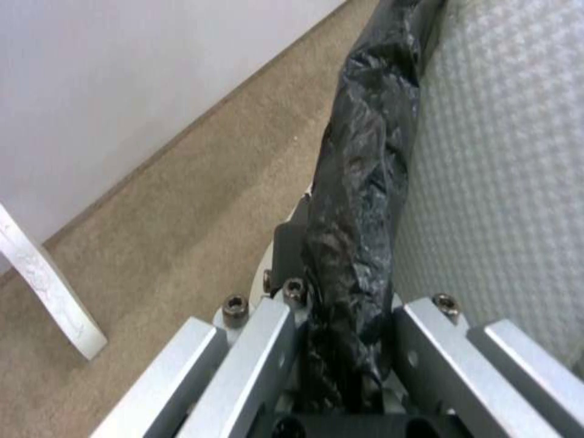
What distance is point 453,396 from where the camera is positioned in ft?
0.227

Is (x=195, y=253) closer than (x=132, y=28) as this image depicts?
No

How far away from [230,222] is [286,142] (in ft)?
0.541

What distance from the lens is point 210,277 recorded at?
0.426 m

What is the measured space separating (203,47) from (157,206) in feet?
0.636

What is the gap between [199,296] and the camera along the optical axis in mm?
412

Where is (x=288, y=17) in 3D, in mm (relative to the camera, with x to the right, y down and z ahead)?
(-7, -295, 584)

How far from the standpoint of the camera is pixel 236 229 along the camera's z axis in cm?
46.4

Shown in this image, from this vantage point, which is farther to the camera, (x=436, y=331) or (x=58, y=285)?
(x=58, y=285)

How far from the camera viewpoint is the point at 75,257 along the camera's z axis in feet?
1.337

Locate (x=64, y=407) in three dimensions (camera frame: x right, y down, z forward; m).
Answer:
(-0.259, 0.163, 0.337)

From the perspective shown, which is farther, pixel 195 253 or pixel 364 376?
pixel 195 253

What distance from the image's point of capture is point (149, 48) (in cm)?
37.4

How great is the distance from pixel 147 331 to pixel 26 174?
0.191 meters

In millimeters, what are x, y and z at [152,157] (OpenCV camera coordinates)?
(-224, -73, 479)

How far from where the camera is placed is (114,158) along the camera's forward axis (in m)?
0.416

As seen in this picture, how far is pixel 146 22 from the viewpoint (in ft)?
1.161

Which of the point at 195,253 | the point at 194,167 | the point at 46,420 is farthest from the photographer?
the point at 194,167

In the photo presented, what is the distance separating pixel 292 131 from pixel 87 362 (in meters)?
0.415

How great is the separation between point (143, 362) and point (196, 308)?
78 millimetres

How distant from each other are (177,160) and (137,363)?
246 mm

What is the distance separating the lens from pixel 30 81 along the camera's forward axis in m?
0.288

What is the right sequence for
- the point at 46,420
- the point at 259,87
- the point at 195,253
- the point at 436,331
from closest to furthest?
the point at 436,331 → the point at 46,420 → the point at 195,253 → the point at 259,87
